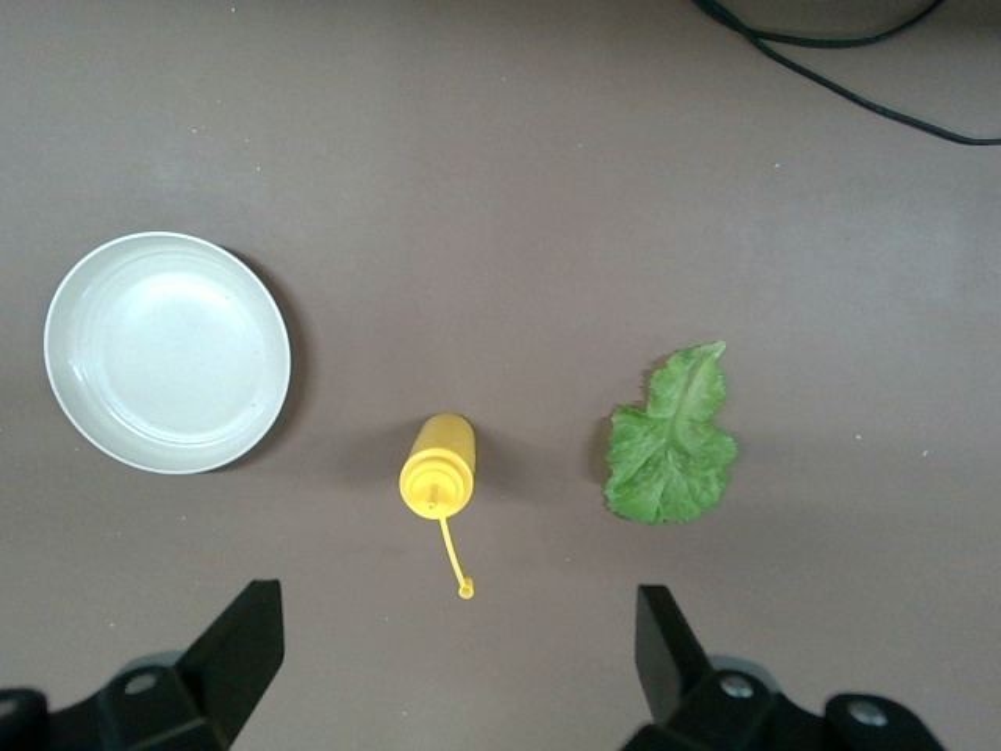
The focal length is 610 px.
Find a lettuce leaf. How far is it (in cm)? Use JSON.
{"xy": [668, 454], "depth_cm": 52.7}
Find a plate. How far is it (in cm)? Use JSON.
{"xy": [168, 355], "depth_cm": 51.2}
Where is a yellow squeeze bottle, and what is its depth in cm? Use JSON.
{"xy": [435, 477], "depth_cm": 38.0}
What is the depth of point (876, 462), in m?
0.543
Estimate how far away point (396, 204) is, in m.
0.504
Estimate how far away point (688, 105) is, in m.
0.499
